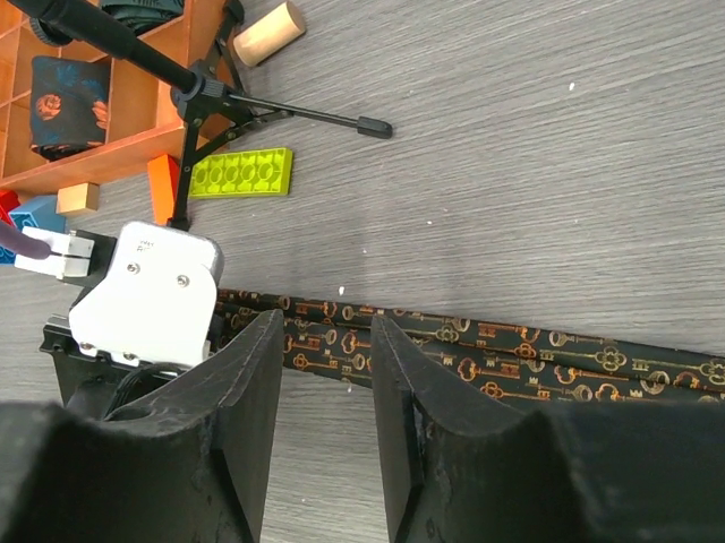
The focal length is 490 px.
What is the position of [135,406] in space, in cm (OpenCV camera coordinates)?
(-3.7, 2.2, 7.8)

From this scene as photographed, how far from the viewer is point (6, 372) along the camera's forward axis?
0.495 meters

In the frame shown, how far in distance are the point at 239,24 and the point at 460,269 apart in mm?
276

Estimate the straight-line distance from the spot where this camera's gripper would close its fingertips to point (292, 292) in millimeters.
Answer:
187

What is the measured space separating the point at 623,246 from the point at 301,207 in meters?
0.196

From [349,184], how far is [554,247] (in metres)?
0.133

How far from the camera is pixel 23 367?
0.481m

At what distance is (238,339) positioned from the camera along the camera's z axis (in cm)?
12.0

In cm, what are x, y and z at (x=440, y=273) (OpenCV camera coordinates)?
(4.4, 0.1, 28.5)

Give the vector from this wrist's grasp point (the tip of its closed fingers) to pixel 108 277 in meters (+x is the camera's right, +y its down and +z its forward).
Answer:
(-0.088, -0.015, 0.037)

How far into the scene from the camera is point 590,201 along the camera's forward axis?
9.98 inches

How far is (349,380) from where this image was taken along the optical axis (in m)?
0.293

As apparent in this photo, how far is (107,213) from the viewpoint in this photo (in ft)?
1.458

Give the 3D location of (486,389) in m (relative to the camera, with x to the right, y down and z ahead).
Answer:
(0.063, 0.061, 0.254)

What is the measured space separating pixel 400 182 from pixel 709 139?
15.4 cm

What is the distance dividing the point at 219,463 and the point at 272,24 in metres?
0.347

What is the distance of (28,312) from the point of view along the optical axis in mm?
488

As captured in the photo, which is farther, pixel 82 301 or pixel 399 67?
pixel 399 67

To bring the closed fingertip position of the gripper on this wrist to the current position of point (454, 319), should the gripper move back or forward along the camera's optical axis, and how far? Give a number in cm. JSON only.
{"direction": "forward", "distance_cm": 12.5}

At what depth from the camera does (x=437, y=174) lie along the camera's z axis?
0.966 ft

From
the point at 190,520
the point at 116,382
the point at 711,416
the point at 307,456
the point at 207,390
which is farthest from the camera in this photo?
the point at 307,456

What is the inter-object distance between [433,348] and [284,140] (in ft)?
0.610

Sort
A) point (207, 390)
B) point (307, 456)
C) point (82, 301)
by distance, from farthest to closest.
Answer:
point (307, 456) → point (82, 301) → point (207, 390)

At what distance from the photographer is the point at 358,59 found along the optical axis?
33.2 centimetres

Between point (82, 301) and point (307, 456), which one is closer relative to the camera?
point (82, 301)

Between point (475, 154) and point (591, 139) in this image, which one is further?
point (475, 154)

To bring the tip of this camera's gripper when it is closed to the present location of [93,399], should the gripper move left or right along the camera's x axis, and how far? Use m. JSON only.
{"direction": "left", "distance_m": 0.114}
